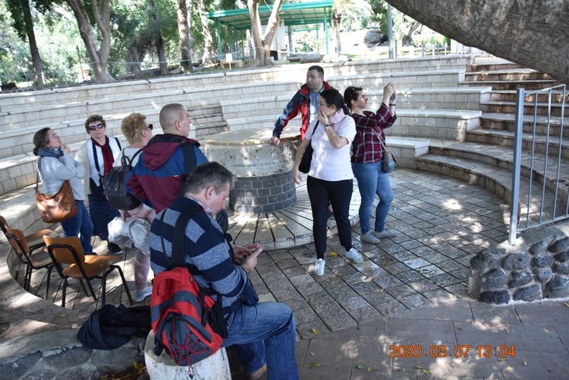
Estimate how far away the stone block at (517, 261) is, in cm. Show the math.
Endpoints: (501, 261), (530, 261)
Real size ≈ 22.9 cm
Apparent size = 530 - 501 = 29 px
Focal length ≈ 440 px
Depth = focal length × real size / apparent size = 440 × 22.9 / 29 = 347.4 cm
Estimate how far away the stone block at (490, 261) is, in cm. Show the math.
Endpoints: (469, 264), (505, 253)
Real size ≈ 30.3 cm
Apparent size = √((505 - 469)² + (264 - 253)²) = 38 px
Depth = focal length × real size / apparent size = 440 × 30.3 / 38 = 350.8 cm
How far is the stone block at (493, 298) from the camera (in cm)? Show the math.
Endpoints: (477, 298), (510, 296)
Real size ≈ 26.7 cm
Apparent size = √((510 - 477)² + (298 - 296)²) = 33 px
Depth = focal length × real size / apparent size = 440 × 26.7 / 33 = 356.0 cm
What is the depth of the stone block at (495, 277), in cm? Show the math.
Endpoints: (479, 279), (506, 279)
Real size ≈ 21.7 cm
Apparent size = 506 - 479 = 27 px
Depth = focal length × real size / apparent size = 440 × 21.7 / 27 = 353.6 cm
